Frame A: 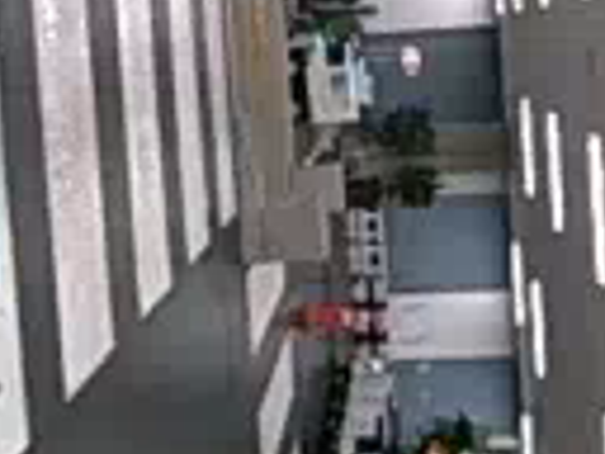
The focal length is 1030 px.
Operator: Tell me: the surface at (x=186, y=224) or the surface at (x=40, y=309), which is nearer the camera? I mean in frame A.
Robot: The surface at (x=40, y=309).
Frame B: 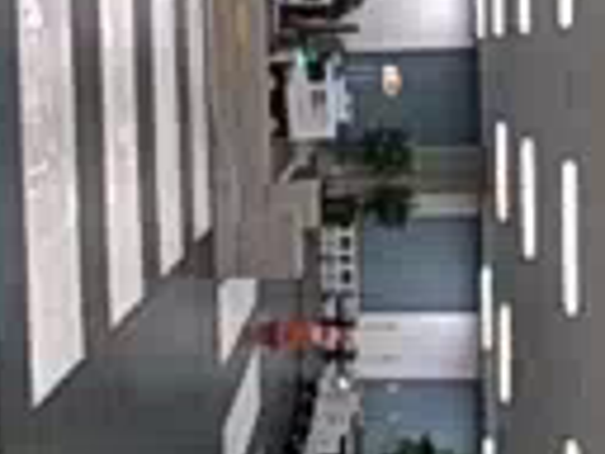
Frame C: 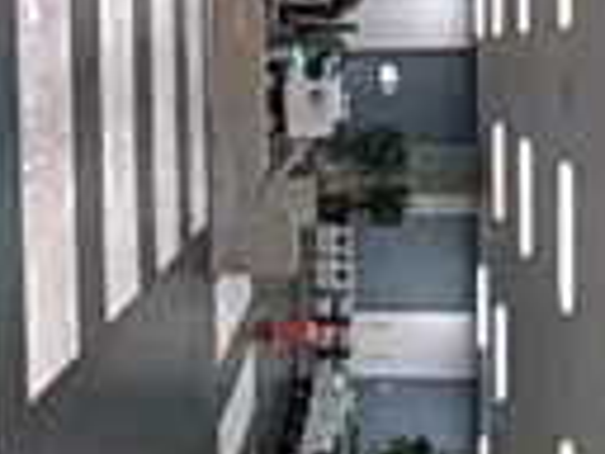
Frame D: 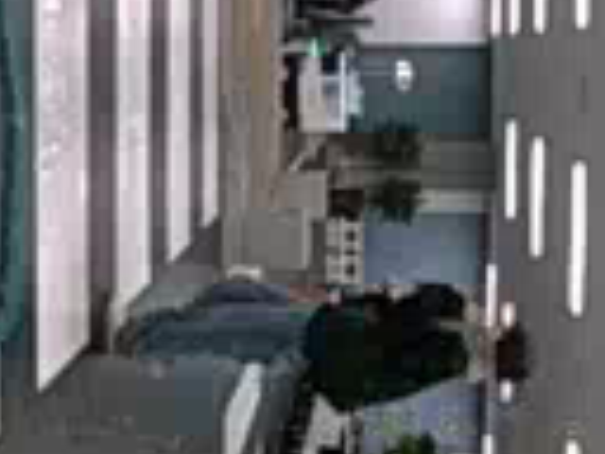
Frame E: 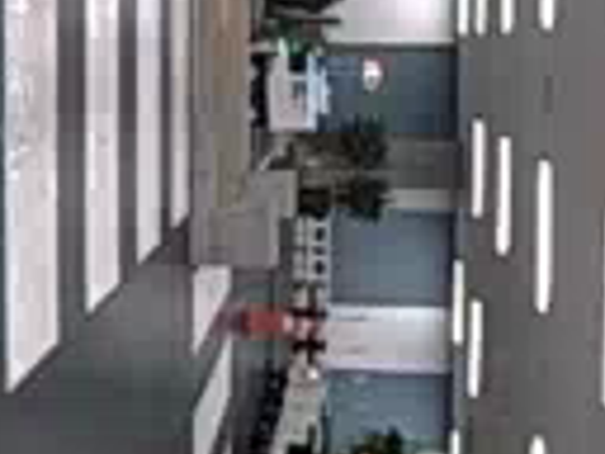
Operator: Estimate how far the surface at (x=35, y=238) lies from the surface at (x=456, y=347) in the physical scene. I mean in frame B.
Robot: 11.47 m.
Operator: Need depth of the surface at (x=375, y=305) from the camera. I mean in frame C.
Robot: 14.29 m.
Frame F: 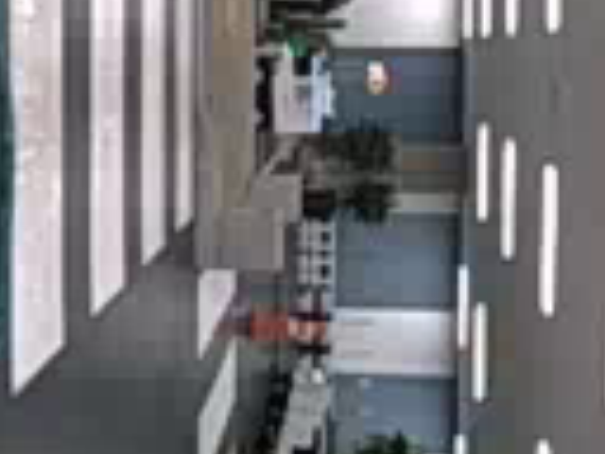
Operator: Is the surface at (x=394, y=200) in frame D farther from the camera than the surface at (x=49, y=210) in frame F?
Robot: Yes.
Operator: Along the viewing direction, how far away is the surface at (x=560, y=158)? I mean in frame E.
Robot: 8.14 m.
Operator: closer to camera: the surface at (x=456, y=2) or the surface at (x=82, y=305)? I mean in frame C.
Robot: The surface at (x=82, y=305).
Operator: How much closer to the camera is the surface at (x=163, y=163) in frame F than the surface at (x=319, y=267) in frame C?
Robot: 8.89 m.
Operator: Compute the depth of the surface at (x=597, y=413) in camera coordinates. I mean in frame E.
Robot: 7.05 m.
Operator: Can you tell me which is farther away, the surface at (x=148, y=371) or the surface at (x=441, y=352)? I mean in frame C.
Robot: The surface at (x=441, y=352).
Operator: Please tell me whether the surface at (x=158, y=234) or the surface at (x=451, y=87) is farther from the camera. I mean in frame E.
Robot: The surface at (x=451, y=87).
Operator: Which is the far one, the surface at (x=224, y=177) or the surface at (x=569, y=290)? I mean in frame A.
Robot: The surface at (x=569, y=290).
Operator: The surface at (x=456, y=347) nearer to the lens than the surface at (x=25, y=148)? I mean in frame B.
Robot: No.
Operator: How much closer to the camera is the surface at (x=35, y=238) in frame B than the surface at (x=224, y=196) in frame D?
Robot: 3.53 m.
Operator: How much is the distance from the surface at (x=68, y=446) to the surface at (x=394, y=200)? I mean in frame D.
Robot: 10.86 m.
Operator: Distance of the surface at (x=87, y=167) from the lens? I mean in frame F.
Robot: 3.95 m.
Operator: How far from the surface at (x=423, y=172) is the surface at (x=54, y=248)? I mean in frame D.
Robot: 11.07 m.
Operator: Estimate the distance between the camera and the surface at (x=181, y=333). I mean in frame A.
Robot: 4.93 m.
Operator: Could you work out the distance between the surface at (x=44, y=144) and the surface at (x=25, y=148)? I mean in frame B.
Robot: 0.21 m.
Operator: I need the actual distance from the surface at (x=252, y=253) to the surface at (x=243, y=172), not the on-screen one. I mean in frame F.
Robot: 0.84 m.
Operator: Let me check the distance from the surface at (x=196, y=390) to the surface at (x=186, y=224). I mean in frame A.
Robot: 0.80 m.
